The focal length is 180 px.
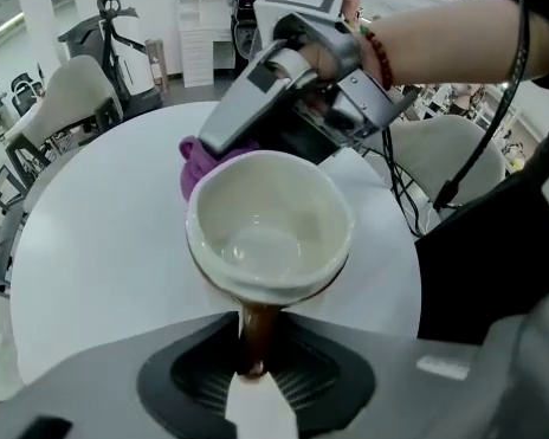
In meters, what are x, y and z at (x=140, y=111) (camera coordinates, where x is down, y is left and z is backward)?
(-1.106, 1.292, -1.329)

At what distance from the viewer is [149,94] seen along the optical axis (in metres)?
1.32

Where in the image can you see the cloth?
(197, 162)

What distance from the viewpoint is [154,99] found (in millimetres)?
1400

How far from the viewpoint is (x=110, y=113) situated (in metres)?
0.40

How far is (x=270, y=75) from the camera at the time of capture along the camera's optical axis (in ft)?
0.37

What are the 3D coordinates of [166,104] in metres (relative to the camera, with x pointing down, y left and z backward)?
(-1.325, 1.172, -1.597)

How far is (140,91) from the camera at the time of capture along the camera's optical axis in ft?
4.02

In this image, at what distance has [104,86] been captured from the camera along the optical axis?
394 millimetres

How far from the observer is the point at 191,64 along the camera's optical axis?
5.706ft

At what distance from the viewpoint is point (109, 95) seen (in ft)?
1.31

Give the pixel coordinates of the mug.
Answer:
[271,221]
